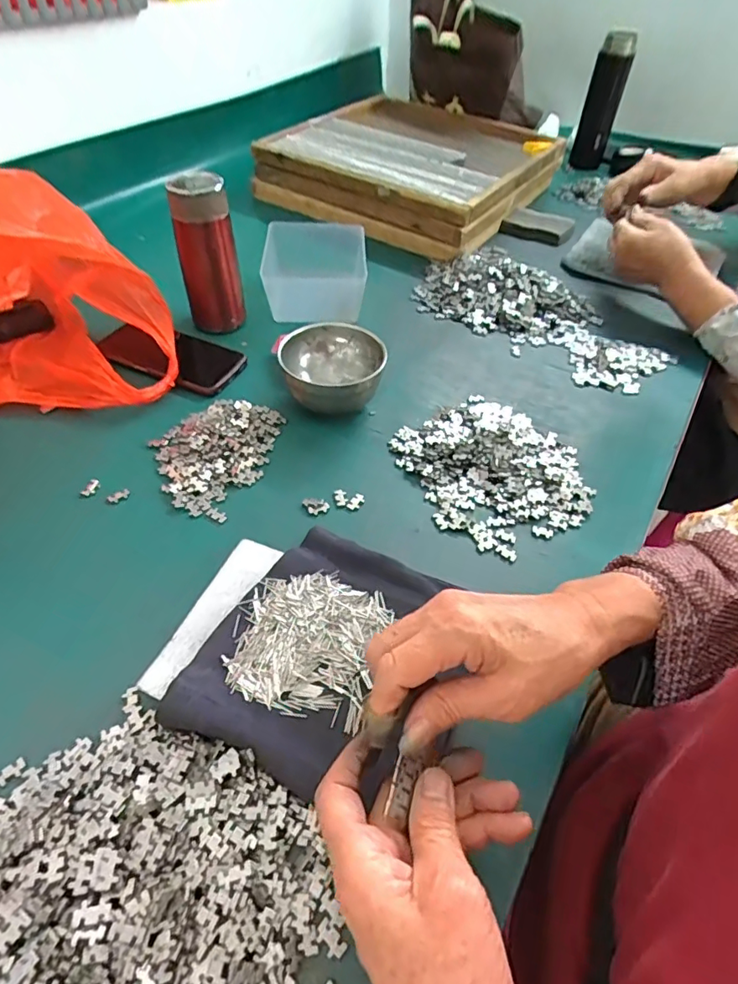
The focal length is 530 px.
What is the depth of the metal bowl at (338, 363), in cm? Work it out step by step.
Opposite edges: (276, 358), (387, 358)
Real span: about 11.8 cm
Span in pixels = 387 - 276 = 111 px
Distance = focal length * real span / span in pixels = 530 * 11.8 / 111 = 56.3 cm
